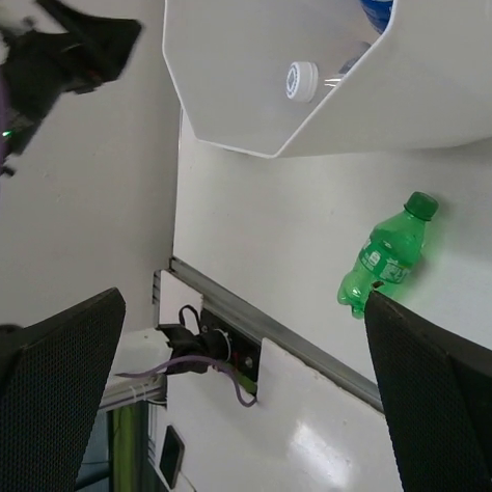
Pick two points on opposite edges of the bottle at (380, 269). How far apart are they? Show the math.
Real size ≈ 16.3 cm
Opposite edges: (353, 316), (426, 194)
Apparent size = √((426 - 353)² + (316 - 194)²) = 142 px
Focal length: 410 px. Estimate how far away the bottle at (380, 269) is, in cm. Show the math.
Distance from the camera = focal length × real size / apparent size = 410 × 16.3 / 142 = 47.1 cm
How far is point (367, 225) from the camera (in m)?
0.519
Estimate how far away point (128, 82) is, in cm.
85.2
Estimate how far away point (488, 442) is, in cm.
6.9
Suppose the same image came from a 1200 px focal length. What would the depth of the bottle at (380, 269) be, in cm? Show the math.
Distance from the camera = focal length × real size / apparent size = 1200 × 16.3 / 142 = 137.7 cm
